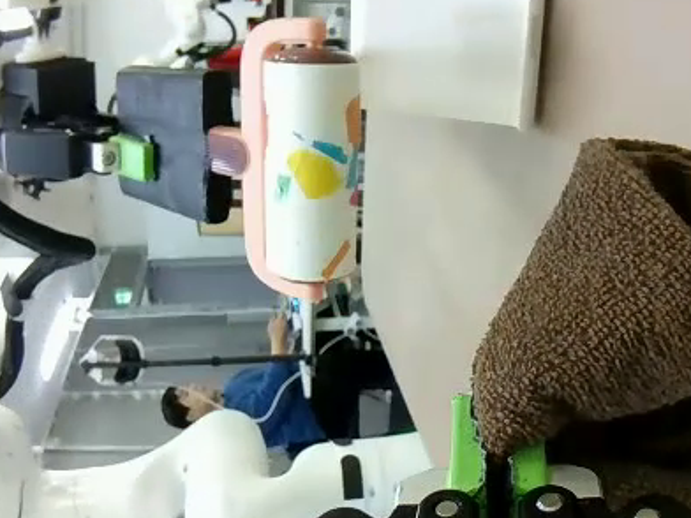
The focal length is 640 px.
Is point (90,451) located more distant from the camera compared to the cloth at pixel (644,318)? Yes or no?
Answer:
yes
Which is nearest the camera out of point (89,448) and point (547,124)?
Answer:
point (547,124)
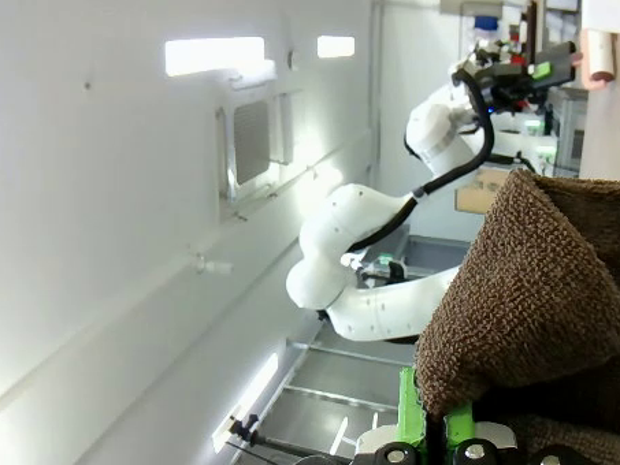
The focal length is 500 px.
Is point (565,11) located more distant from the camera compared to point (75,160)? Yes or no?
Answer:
yes
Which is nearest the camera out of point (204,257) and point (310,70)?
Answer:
point (204,257)
